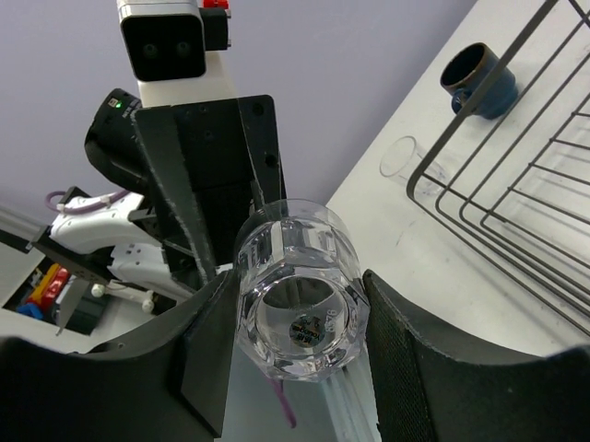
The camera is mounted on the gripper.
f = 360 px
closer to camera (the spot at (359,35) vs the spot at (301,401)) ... spot at (301,401)
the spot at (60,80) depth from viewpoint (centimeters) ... 58.8
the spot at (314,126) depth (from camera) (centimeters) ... 72.2
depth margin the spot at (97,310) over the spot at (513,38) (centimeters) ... 210.6
